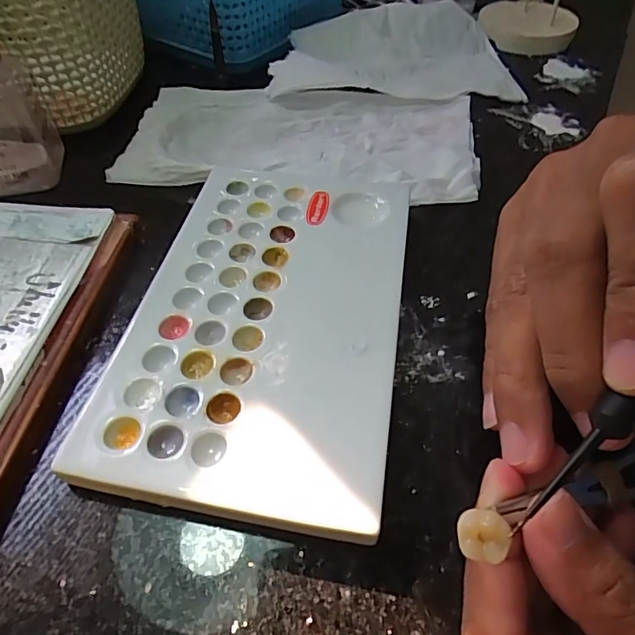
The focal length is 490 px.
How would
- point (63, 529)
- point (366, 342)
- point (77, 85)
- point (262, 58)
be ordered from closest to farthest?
1. point (63, 529)
2. point (366, 342)
3. point (77, 85)
4. point (262, 58)

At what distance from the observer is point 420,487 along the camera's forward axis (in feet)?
0.476

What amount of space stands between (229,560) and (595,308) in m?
0.113

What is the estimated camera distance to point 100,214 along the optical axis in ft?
0.671

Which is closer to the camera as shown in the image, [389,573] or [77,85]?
[389,573]

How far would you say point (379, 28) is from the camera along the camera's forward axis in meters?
0.327

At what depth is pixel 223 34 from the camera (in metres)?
0.301

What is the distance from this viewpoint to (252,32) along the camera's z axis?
30.8 centimetres

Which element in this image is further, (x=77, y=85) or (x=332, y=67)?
(x=332, y=67)

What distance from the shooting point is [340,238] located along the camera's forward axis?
0.656 feet

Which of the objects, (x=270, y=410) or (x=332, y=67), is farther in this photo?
(x=332, y=67)

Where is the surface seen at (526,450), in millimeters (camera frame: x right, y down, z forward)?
(54, 34, 126)

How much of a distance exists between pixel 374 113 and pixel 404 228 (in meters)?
0.112

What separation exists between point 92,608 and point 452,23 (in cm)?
38.0

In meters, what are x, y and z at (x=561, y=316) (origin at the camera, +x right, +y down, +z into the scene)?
(0.058, 0.000, 0.115)

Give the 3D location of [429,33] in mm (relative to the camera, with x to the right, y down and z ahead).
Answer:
(76, -195, 333)

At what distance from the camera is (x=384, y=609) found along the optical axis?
4.92 inches

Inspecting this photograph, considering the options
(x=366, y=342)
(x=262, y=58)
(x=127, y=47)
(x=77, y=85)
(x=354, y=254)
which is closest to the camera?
(x=366, y=342)

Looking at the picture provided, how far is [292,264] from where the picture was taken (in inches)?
7.47

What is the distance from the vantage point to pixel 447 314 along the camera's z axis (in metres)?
0.188

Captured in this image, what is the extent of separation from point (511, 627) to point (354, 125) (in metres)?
0.242

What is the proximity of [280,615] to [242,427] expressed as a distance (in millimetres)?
50

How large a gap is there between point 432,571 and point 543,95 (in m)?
0.288
